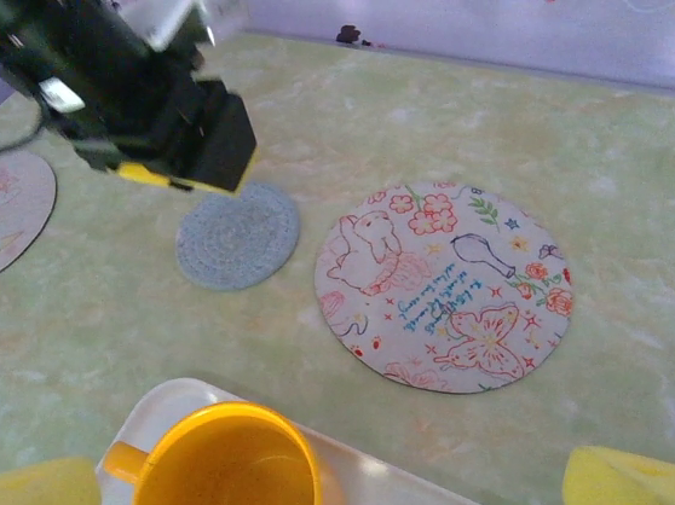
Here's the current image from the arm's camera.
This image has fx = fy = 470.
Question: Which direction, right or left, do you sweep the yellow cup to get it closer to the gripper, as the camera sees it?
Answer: Right

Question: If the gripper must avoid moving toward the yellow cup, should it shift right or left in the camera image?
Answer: Right

